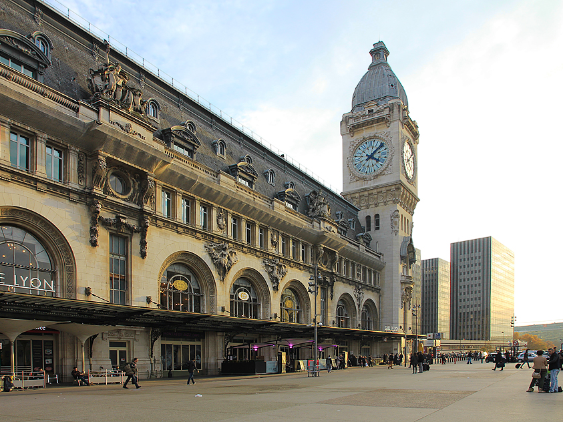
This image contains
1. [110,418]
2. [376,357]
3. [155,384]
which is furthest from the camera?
[376,357]

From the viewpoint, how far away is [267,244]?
52.0m

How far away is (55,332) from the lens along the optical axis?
105 ft

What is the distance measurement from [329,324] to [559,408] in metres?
44.9

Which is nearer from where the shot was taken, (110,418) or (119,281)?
(110,418)

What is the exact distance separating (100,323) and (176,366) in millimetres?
11018

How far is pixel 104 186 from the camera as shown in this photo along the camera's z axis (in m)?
34.8

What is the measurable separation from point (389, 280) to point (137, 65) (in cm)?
4912

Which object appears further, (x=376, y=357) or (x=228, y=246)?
(x=376, y=357)

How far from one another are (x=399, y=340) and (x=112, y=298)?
52677mm

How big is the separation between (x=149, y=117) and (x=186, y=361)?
17981mm

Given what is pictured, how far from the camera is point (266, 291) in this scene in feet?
167

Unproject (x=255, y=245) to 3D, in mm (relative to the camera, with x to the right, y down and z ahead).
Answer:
(-2281, 3001, 49542)

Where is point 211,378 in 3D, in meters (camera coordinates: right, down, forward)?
(-4.48, 10.71, 36.10)

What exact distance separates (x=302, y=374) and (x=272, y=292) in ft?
33.1

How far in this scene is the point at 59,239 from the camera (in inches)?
1255

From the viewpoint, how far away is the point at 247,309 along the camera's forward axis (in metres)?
48.9

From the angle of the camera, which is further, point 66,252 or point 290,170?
point 290,170

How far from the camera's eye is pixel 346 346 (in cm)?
6899

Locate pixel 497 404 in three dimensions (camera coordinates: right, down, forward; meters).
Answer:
(6.60, 5.92, 17.62)

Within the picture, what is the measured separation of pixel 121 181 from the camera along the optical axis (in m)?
36.5

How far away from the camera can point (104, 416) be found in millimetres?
15128

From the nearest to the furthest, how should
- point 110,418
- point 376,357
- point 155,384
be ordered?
point 110,418 → point 155,384 → point 376,357
